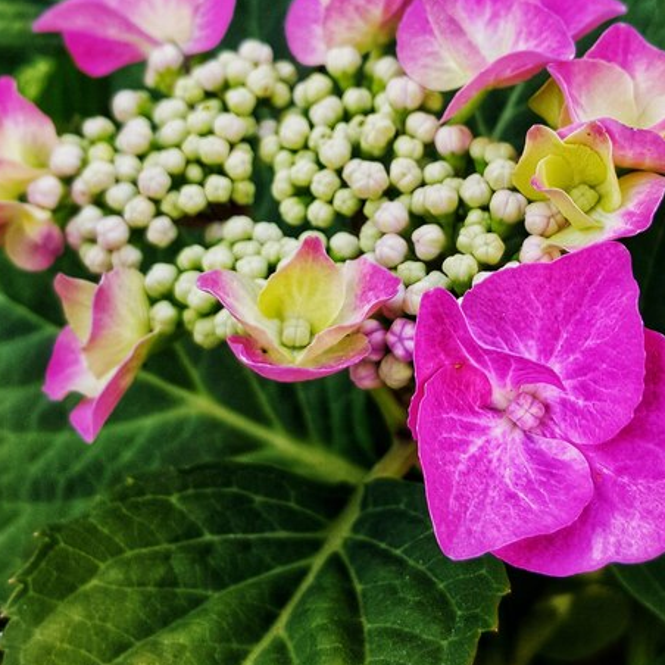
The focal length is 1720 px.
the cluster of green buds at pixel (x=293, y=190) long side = 8.3 centimeters.
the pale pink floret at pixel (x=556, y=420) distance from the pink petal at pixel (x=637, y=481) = 1.4 centimeters.
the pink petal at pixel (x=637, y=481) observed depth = 23.6 centimeters.
